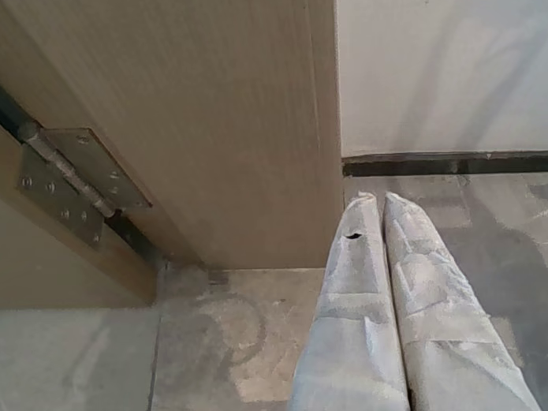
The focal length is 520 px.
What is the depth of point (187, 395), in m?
0.665
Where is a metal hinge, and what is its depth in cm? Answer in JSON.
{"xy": [76, 183], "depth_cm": 50.5}
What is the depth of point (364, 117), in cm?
67.7
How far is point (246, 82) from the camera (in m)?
0.361
